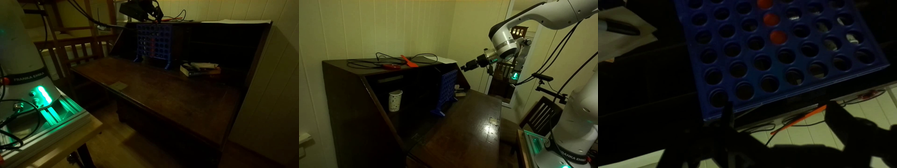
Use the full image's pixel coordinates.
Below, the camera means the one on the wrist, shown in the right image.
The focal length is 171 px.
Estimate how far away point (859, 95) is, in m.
0.447
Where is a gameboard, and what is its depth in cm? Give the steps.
Position in the image: (771, 50)
Endpoints: (690, 60), (862, 17)
Size in the image = √((862 - 690)² + (60 - 17)²) = 177 px
Physical size ≈ 26.0 cm
Depth = focal length × physical size / size in the image = 171 × 26.0 / 177 = 25.1 cm
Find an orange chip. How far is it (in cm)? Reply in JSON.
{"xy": [778, 37], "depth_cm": 25.3}
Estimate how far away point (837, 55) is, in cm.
24.2
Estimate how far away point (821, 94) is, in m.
0.422
